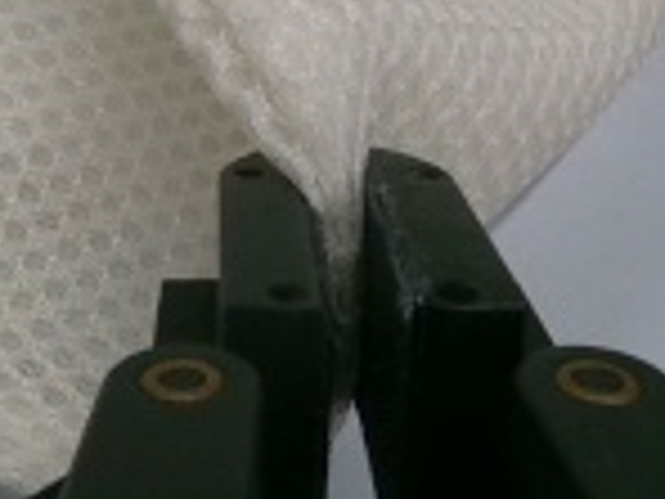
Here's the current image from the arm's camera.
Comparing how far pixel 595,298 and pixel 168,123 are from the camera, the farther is pixel 595,298.
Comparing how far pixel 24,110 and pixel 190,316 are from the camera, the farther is pixel 24,110.
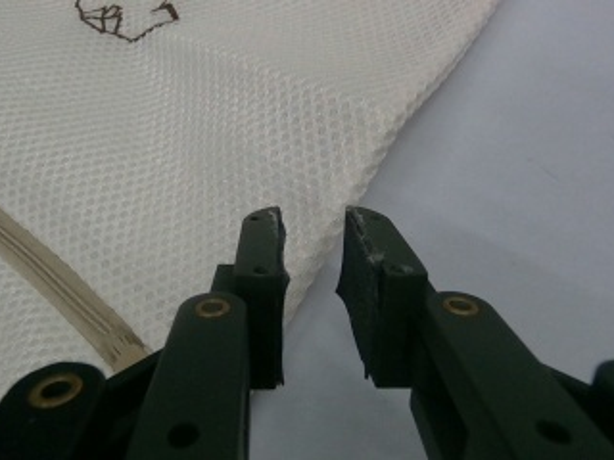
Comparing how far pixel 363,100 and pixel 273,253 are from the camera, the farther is pixel 363,100.
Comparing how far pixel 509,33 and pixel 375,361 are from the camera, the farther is pixel 509,33.
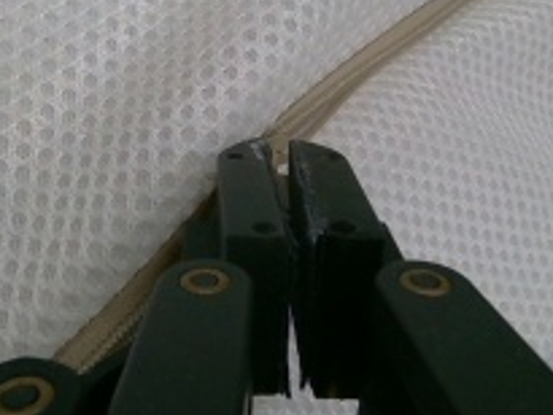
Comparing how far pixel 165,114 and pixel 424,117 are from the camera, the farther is pixel 424,117.
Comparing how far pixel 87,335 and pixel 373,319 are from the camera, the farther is pixel 87,335.
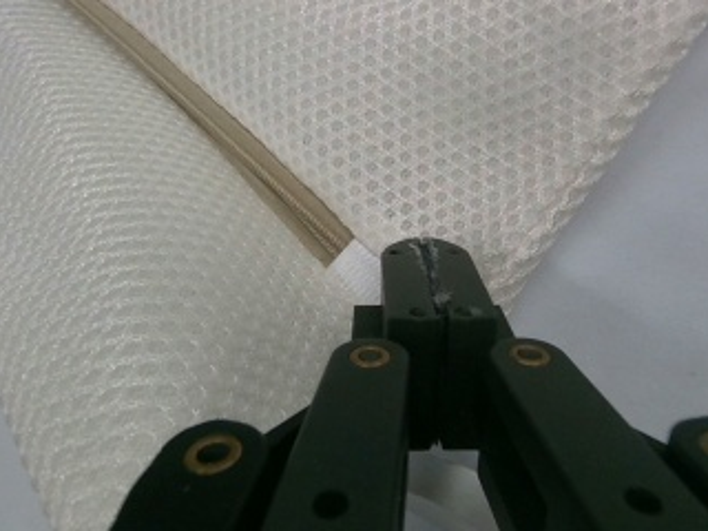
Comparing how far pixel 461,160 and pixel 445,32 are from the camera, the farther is pixel 445,32.
